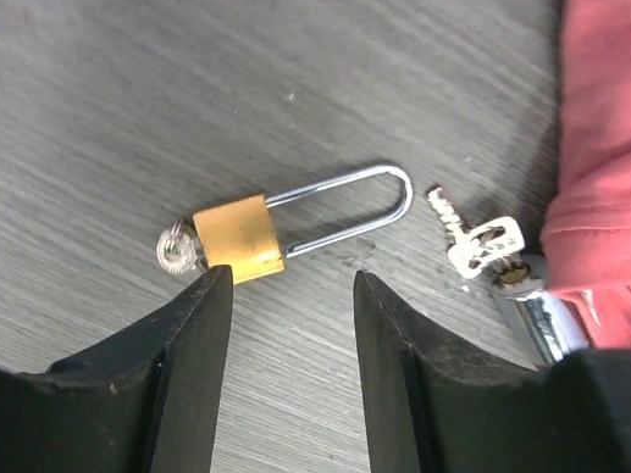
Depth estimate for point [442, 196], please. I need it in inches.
It's about 7.2in away.
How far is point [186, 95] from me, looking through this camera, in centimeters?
About 16.0cm from the camera.
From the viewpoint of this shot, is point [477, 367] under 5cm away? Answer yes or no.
no
